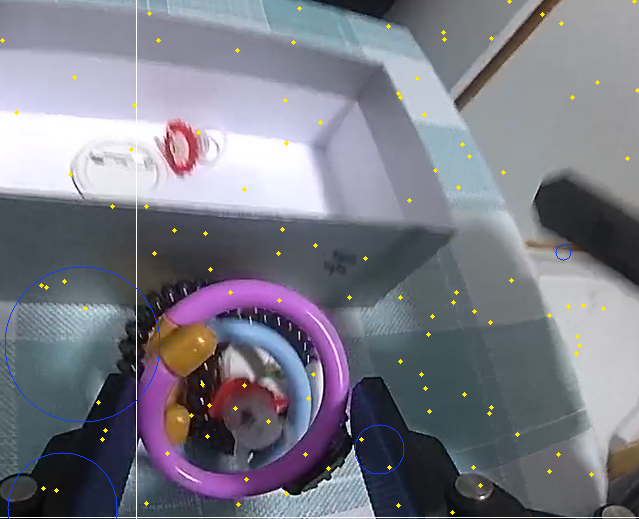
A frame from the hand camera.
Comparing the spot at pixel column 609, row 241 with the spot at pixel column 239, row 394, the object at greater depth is the spot at pixel column 239, row 394.
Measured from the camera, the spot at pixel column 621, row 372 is 1117 mm away.
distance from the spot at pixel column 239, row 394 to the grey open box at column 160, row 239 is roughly 51 mm
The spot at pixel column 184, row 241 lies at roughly 147 mm from the camera.
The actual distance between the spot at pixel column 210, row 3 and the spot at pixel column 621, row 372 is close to 1254 mm.
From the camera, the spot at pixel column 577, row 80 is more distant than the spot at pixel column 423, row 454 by 414 mm.
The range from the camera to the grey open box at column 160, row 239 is 144 mm.
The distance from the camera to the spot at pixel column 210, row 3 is 305 mm.
